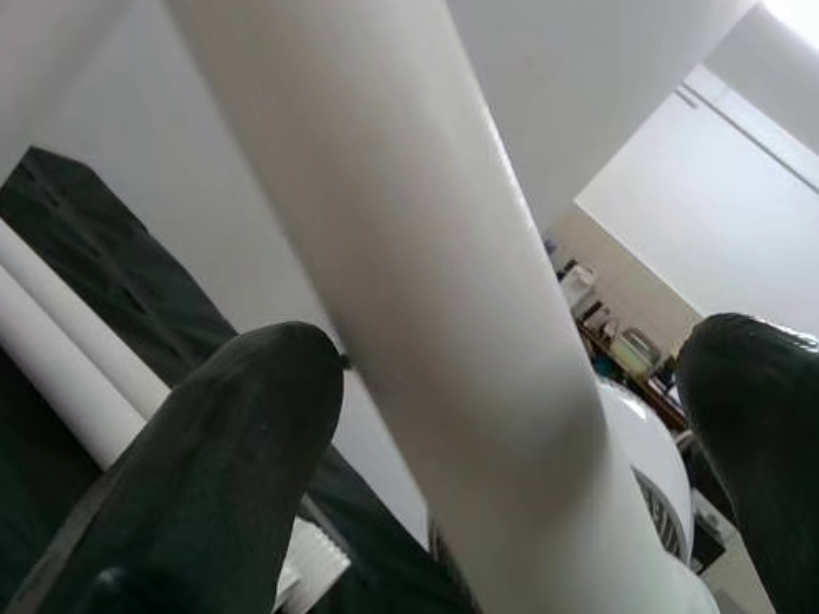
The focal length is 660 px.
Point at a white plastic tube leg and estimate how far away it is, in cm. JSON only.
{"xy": [315, 22], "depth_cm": 7.2}
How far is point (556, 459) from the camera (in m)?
0.088
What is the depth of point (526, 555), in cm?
8.9
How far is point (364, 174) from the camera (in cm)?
7.7
